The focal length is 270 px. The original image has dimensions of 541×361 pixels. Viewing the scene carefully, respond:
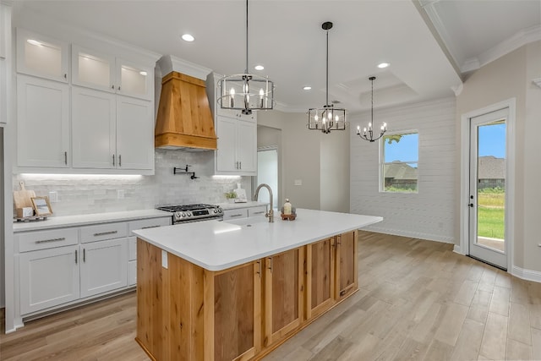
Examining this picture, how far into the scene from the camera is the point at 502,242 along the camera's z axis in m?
3.95

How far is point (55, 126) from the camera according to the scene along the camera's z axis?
9.15 ft

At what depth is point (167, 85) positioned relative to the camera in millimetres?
3725

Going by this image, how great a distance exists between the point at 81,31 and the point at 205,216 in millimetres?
2551

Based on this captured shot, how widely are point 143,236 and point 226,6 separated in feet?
7.14

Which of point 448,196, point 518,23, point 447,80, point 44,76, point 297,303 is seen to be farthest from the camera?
point 448,196

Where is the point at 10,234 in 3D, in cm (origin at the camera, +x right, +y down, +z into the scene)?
(-224, 47, 230)

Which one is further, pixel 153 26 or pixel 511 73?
pixel 511 73

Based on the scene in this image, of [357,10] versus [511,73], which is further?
[511,73]

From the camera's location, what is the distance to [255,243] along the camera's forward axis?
1834mm

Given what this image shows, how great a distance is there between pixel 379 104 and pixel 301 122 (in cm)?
175

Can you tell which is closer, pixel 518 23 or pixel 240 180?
pixel 518 23

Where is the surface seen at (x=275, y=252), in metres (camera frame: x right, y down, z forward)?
(0.03, 0.46, 1.71)

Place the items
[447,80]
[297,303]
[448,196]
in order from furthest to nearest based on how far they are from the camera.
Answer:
1. [448,196]
2. [447,80]
3. [297,303]

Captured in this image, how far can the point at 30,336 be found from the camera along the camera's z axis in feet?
7.39

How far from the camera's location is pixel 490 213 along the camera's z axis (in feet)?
13.7

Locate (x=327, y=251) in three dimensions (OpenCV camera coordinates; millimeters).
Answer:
(551, 685, 2578)

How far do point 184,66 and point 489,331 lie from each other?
4.45 m

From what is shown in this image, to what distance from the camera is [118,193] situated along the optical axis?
354 centimetres

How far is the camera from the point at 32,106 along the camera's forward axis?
2650mm

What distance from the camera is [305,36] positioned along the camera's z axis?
304cm

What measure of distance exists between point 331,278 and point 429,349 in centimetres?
93

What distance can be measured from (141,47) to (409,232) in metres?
5.95
